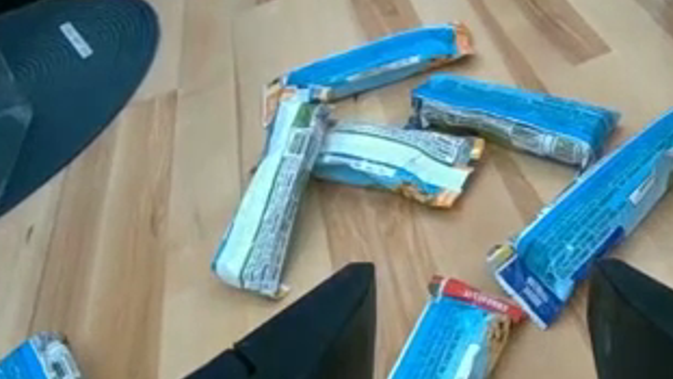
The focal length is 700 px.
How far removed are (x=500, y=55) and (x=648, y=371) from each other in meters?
0.346

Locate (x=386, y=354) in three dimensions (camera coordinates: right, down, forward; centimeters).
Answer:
(2.1, 6.7, 28.8)

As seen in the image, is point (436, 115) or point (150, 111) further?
point (150, 111)

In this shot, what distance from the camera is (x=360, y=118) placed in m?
0.413

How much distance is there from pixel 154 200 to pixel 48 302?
3.07 inches

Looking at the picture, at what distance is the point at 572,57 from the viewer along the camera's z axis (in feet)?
1.247

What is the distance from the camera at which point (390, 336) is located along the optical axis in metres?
0.293

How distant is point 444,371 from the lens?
25.1cm

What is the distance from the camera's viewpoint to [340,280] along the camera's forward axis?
9.8 centimetres

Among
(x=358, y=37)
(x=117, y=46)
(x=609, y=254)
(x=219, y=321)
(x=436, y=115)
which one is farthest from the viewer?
(x=117, y=46)

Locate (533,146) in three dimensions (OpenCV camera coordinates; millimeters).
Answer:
(95, -21, 328)

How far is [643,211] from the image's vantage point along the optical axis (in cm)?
27.7

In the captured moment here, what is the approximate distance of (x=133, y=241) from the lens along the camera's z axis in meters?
0.406

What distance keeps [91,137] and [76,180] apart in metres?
0.045

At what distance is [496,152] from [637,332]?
27.1 centimetres

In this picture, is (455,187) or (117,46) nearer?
(455,187)

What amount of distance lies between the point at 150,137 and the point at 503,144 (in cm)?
24.7

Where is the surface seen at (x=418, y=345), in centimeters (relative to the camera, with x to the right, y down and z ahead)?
(3.2, 5.9, 26.4)

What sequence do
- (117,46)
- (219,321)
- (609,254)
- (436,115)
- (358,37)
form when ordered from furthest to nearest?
(117,46) > (358,37) > (436,115) > (219,321) > (609,254)

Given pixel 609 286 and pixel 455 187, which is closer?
pixel 609 286

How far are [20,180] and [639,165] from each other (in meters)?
0.400

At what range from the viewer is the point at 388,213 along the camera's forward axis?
0.346 m

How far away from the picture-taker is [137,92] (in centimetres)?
53.5
